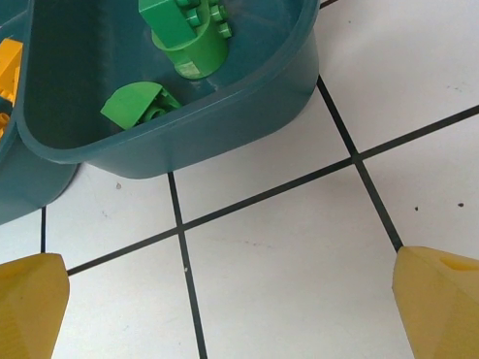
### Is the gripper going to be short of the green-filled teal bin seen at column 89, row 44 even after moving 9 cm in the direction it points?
yes

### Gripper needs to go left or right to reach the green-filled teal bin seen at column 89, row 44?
Left, no doubt.

